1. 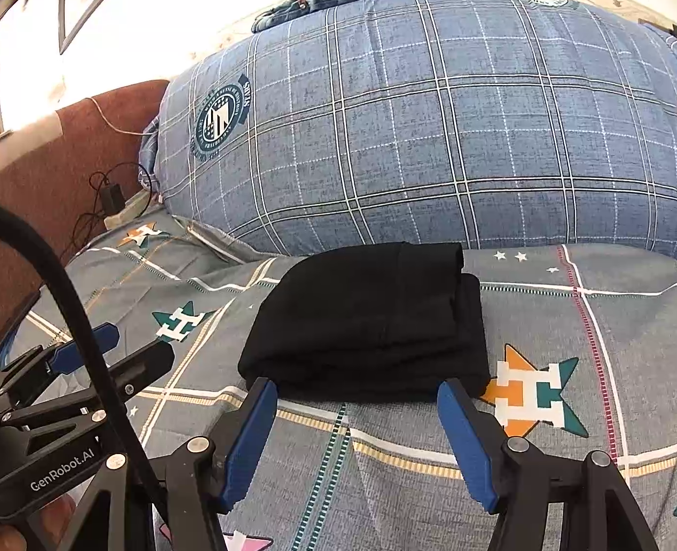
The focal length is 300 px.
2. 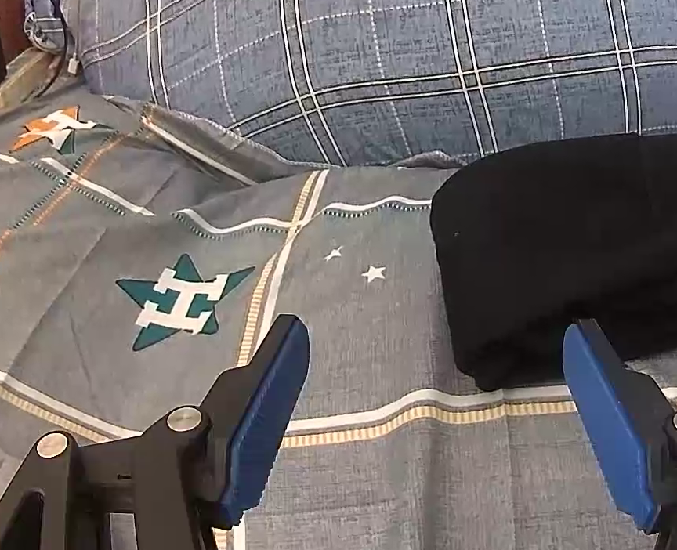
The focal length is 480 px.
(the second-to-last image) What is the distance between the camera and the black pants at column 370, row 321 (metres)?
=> I'd say 0.217 m.
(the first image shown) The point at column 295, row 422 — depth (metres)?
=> Roughly 0.223 m.
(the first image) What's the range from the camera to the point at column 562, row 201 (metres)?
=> Roughly 0.324 m.
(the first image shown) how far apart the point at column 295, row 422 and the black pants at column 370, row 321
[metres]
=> Just about 0.103 m.
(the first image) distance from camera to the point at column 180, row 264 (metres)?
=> Depth: 0.480 m.
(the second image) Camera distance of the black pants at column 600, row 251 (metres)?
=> About 0.217 m from the camera.
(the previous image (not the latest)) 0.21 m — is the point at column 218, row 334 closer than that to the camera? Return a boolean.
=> False
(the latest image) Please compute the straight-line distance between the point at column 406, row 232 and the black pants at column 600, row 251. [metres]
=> roughly 0.167 m
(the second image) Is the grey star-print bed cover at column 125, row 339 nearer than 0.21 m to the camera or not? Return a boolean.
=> False
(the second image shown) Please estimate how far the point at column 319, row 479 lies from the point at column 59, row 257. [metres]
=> 0.251 m or so.
